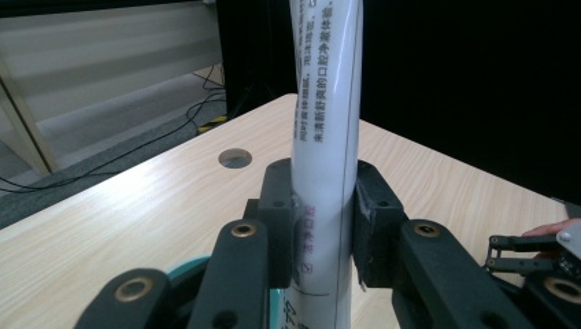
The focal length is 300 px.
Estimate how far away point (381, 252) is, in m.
0.080
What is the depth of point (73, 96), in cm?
126.4
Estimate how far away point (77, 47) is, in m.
1.196
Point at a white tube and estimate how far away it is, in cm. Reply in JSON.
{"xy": [328, 19], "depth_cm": 7.9}
